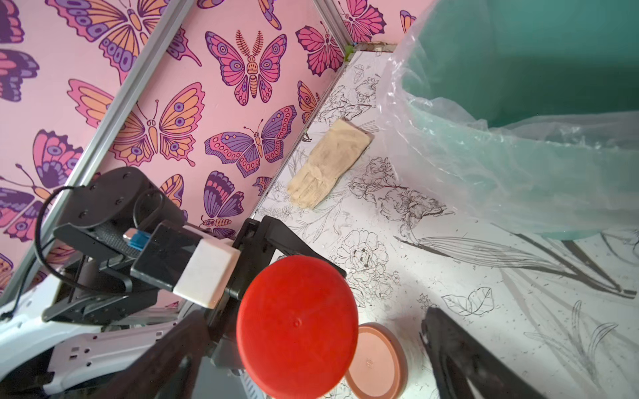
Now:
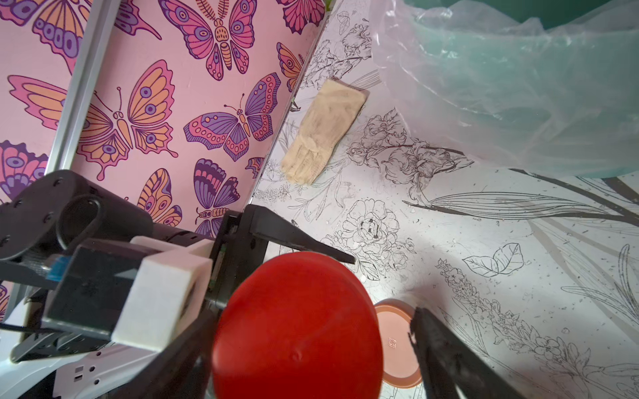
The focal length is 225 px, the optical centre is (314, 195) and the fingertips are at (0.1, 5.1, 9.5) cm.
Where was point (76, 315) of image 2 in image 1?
[153, 270]
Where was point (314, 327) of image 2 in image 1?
[312, 305]
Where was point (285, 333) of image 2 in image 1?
[291, 306]
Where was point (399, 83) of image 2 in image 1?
[394, 142]
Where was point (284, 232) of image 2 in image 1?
[292, 243]
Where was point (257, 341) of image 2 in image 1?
[271, 308]
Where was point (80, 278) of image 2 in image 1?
[158, 245]
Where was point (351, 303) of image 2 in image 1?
[341, 293]
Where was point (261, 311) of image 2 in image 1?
[276, 288]
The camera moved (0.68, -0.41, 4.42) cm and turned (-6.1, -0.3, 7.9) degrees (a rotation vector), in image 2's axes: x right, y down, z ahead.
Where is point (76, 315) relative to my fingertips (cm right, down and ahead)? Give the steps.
In image 1: (153, 270)
Lens distortion: small
Corrected for the turn = (153, 270) rotated by (6.1, 0.3, -7.9) degrees = (170, 264)
Parallax in x = 170 - 76 = 94 px
Pixels from centre = 170 - 314 = -144 px
Depth = (focal length * move right - pixels from centre * move ahead) / parallax = (225 * 0.68 - (-144) * 4.42) / 94 = (153 - (-636.48)) / 94 = 789.48 / 94 = 8.4 cm
Right of the camera ≈ -8.9 cm
Down from the camera ≈ 4.2 cm
Offset = (right, down, depth) - fingertips = (-8.9, 4.2, 8.4) - (0.1, 5.1, 9.5) = (-9.0, -0.9, -1.1) cm
If I closed now, would that point be between the fingertips? no
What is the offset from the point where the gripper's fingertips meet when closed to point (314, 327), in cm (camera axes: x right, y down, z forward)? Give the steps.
In image 1: (312, 305)
Lens distortion: small
Corrected for the turn = (312, 305) rotated by (6.1, 0.3, -7.9) degrees = (326, 276)
Parallax in y = 276 - 327 = -51 px
Pixels from centre = 276 - 195 = 81 px
Depth = (focal length * move down - pixels from centre * move ahead) / parallax = (225 * (-0.41) - 81 * 4.42) / (-51) = (-92.25 - 358.02) / (-51) = -450.27 / (-51) = 8.8 cm
Right of the camera ≈ 0.0 cm
Down from the camera ≈ 4.8 cm
Offset = (right, down, depth) - fingertips = (0.0, 4.8, 8.8) - (0.1, 5.1, 9.5) = (-0.1, -0.3, -0.7) cm
If I closed now, would that point be between the fingertips? yes
